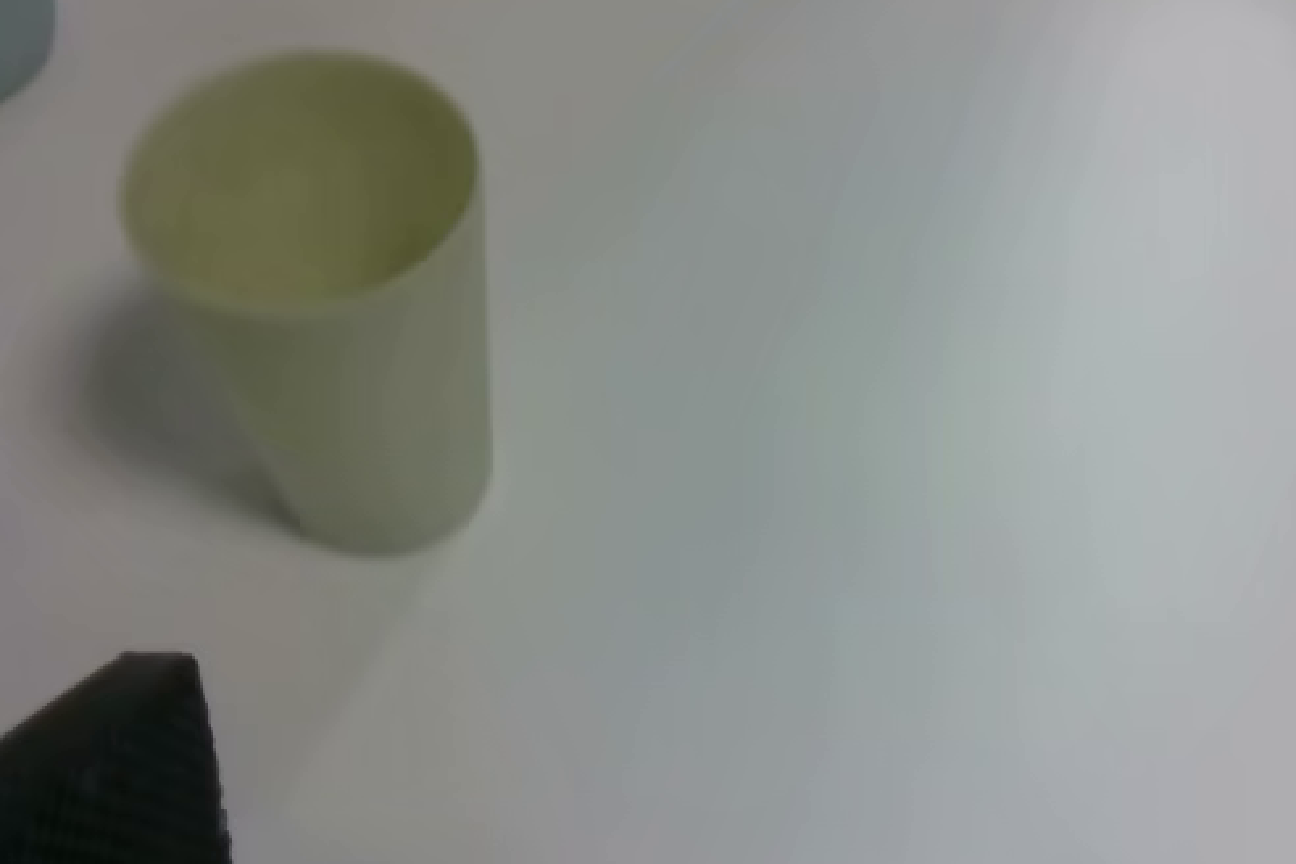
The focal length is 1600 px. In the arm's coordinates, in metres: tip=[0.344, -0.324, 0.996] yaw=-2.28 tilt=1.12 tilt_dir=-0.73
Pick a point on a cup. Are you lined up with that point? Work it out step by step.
Cup: pixel (298, 196)
Spot straight below the gripper: below the image
Offset right in the image ≈ -0.102 m
Offset up in the image ≈ 0.212 m
Image right, in the arm's axes = (cos(yaw), sin(yaw)) = (cos(-2.28), sin(-2.28)) = (-0.651, -0.759)
Image up, in the arm's axes = (-sin(yaw), cos(yaw)) = (0.759, -0.651)
Move = offset right * image right + offset up * image up = -0.102 * (-0.651, -0.759) + 0.212 * (0.759, -0.651) = (0.227, -0.061) m
Goal = tip + move = (0.344, -0.324) + (0.227, -0.061) = (0.571, -0.385) m
Distance to move = sqrt(0.227^2 + (-0.061)^2) = 0.235 m
Lined up (within 0.02 m)? 0.235 >= 0.02, so no
